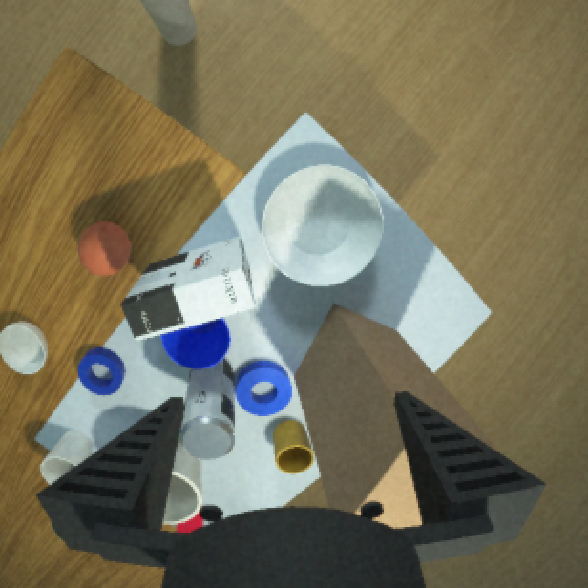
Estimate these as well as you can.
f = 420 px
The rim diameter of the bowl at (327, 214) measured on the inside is 124 millimeters.
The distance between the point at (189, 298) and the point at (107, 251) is 122 millimeters.
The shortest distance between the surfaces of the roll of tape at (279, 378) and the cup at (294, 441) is 28 millimeters.
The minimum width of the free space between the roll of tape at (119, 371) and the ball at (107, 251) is 102 millimeters.
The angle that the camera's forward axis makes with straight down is 20 degrees.
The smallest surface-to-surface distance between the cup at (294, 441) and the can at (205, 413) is 86 millimeters.
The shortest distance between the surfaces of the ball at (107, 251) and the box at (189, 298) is 21 millimeters.
